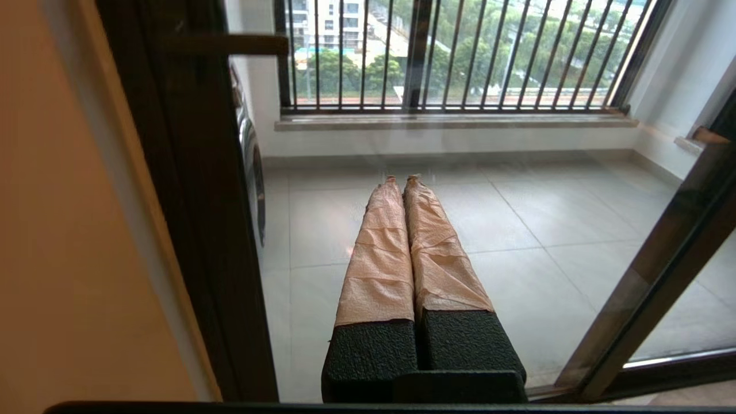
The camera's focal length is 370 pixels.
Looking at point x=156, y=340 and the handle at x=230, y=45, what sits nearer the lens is the handle at x=230, y=45.
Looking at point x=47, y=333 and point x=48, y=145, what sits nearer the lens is point x=48, y=145.
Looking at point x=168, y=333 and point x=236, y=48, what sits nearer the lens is point x=236, y=48.
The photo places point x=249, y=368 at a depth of 27.9 inches.
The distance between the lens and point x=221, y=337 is 24.8 inches.
